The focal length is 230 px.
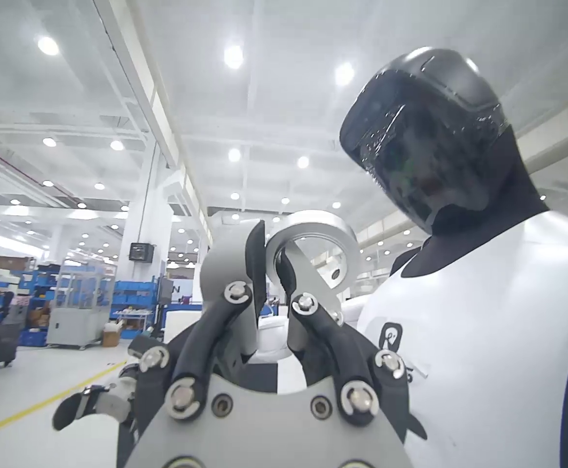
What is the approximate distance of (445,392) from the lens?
175 mm

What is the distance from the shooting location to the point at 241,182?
7607 mm

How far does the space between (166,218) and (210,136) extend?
2.543 metres

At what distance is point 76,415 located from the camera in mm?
302

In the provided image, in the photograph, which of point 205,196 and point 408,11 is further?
point 205,196

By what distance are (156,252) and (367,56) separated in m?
6.369

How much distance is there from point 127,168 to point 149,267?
304.5 centimetres

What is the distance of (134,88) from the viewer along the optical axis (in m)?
4.336

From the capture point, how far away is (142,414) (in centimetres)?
5.6

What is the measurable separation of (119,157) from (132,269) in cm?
313.8

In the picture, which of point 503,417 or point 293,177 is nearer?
point 503,417

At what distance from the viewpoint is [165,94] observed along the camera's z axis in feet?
16.333

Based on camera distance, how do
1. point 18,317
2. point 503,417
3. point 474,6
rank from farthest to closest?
point 18,317 → point 474,6 → point 503,417

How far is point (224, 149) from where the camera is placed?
6.379 m

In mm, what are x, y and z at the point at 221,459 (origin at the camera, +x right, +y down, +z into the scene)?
(-14, 50, 46)

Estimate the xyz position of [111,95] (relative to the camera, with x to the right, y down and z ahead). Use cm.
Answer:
(-374.5, -303.1, 477.8)

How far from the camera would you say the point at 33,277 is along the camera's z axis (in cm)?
514.7

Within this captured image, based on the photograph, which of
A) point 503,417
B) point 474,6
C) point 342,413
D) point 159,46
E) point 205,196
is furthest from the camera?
point 205,196

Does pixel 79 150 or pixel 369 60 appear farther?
pixel 79 150

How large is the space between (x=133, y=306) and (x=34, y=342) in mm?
2201

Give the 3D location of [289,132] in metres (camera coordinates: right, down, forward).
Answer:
(0.132, -2.522, 5.855)

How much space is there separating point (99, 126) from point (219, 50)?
356.4 centimetres

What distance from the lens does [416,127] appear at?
0.280 m
